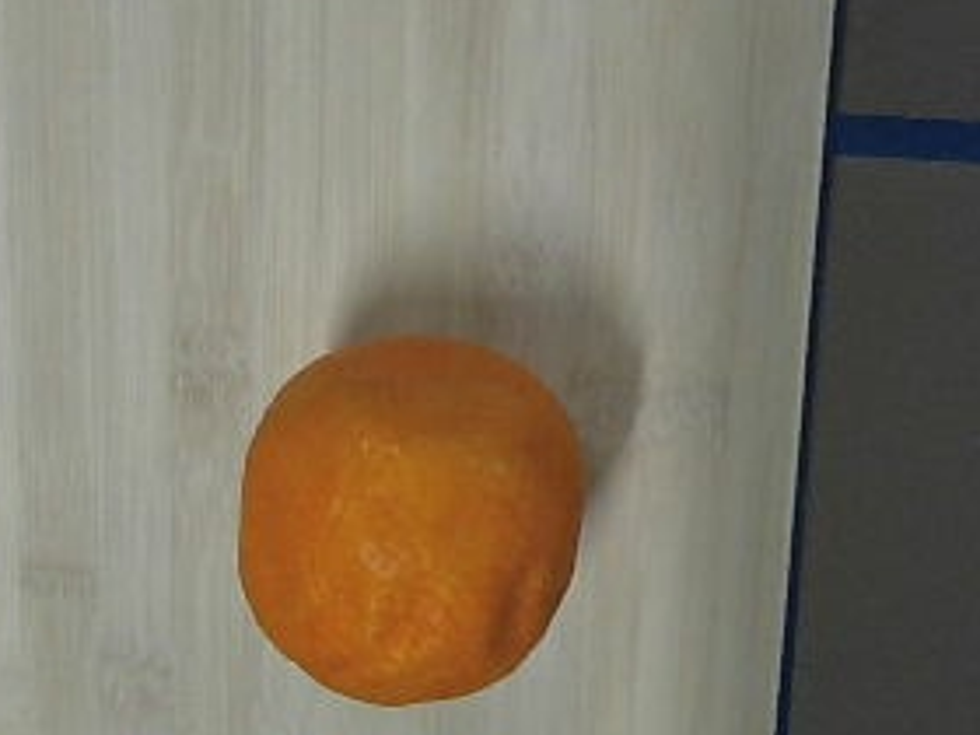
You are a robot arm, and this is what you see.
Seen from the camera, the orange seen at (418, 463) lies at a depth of 32.0 cm.
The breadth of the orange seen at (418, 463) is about 6.9 cm.
